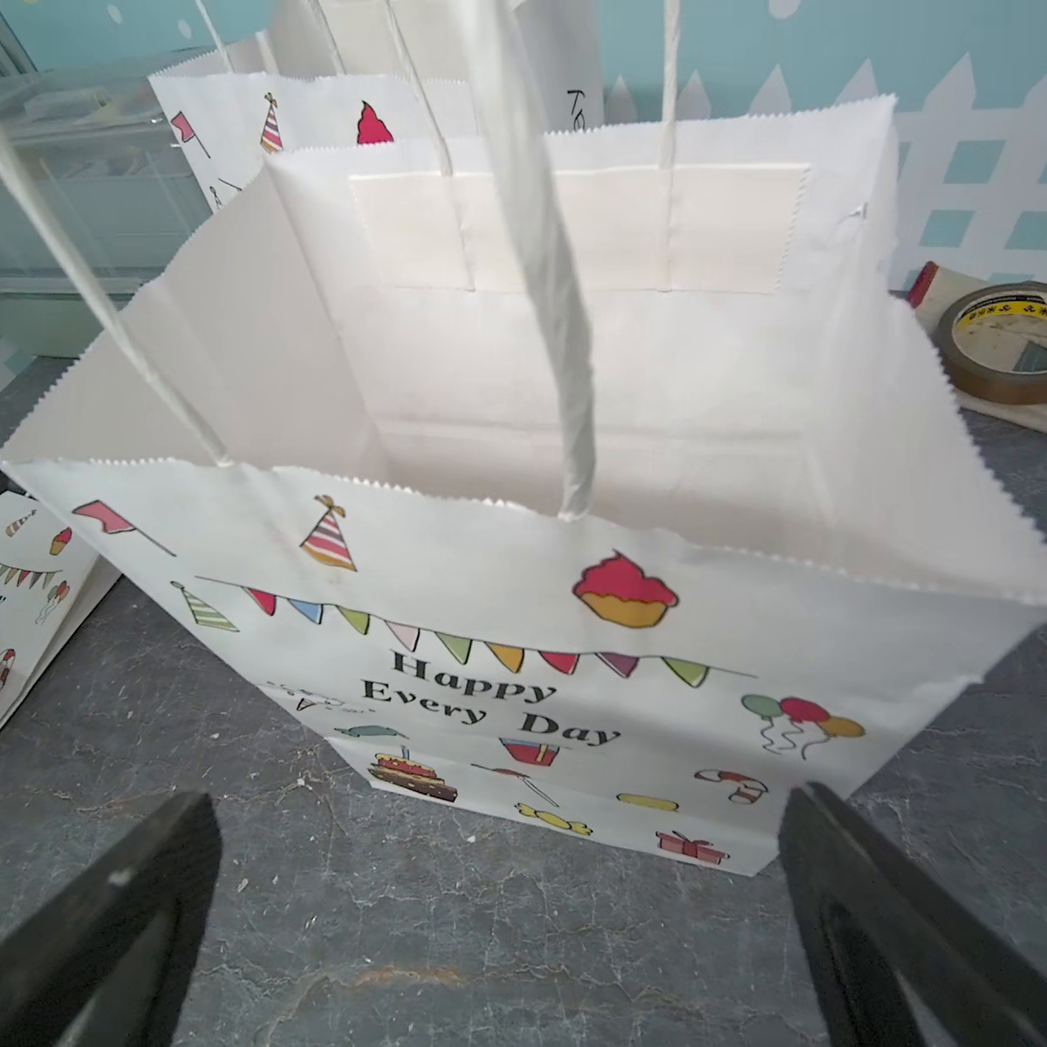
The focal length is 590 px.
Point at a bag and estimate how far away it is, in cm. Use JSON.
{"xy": [379, 405], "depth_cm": 30.4}
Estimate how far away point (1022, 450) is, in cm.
39.5
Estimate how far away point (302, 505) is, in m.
0.126
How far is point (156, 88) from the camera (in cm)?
31.4
